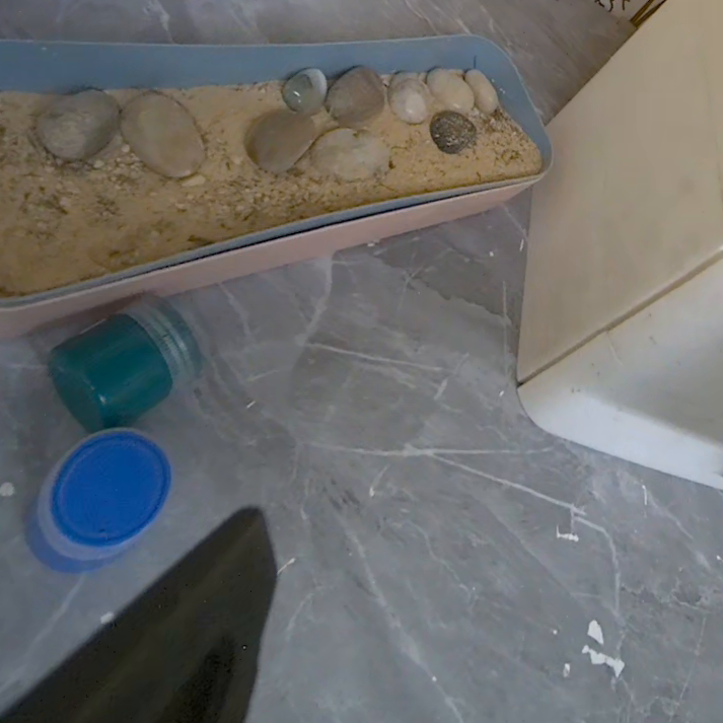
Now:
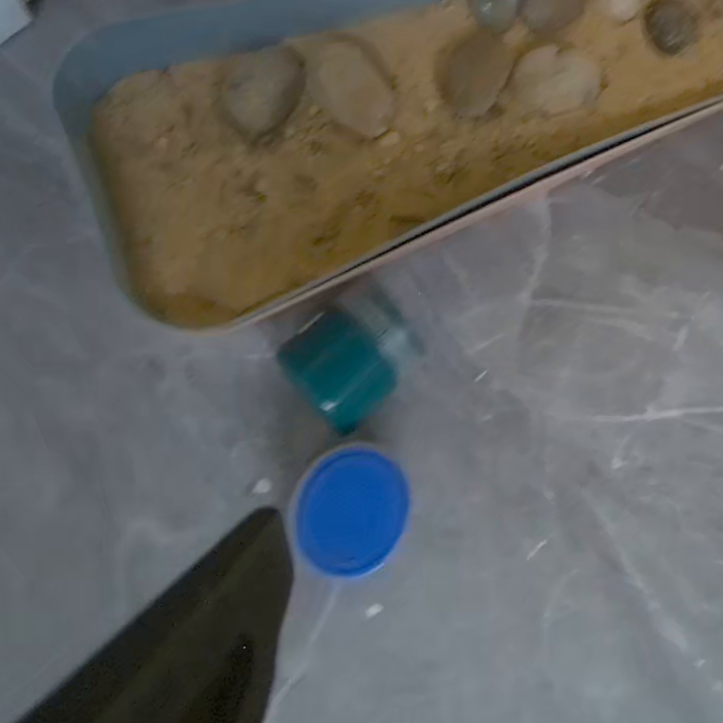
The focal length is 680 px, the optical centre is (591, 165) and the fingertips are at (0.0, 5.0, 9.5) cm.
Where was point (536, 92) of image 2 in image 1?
[333, 161]
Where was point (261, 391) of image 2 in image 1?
[20, 399]
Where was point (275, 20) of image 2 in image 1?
[101, 71]
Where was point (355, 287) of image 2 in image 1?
[142, 301]
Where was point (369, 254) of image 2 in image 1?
[163, 261]
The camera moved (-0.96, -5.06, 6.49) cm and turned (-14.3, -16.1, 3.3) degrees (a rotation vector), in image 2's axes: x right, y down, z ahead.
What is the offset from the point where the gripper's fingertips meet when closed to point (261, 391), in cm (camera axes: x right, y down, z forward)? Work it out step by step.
In image 1: (20, 399)
Lens distortion: small
Without the rotation = (20, 399) rotated by (14.3, 16.1, -3.3) degrees = (315, 219)
Shift in y = 219 - 391 = -172 px
Pixels from centre = 219 - 165 = 54 px
Depth = (focal length * move down - pixels from centre * move ahead) / shift = (680 * (-5.06) - 54 * 6.49) / (-172) = (-3440.8 - 350.46) / (-172) = -3791.26 / (-172) = 22.0 cm
Right of the camera ~ -10.7 cm
Down from the camera ~ 6.9 cm
Offset = (right, down, depth) - fingertips = (-10.7, 6.9, 22.0) - (0.0, 5.0, 9.5) = (-10.7, 1.9, 12.5) cm
Between the fingers? no
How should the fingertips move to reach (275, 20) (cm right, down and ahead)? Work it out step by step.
In image 1: (101, 71)
Lens distortion: small
Without the rotation = (101, 71) rotated by (14.3, 16.1, -3.3) degrees = (321, -64)
Shift in y = -64 - 20 = -84 px
Pixels from centre = -64 - 165 = -229 px
Depth = (focal length * move down - pixels from centre * move ahead) / shift = (680 * (-5.06) - (-229) * 6.49) / (-84) = (-3440.8 - (-1486.21)) / (-84) = -1954.59 / (-84) = 23.3 cm
Right of the camera ~ -10.8 cm
Down from the camera ~ -4.6 cm
Offset = (right, down, depth) - fingertips = (-10.8, -4.6, 23.3) - (0.0, 5.0, 9.5) = (-10.8, -9.6, 13.8) cm
Between the fingers? no
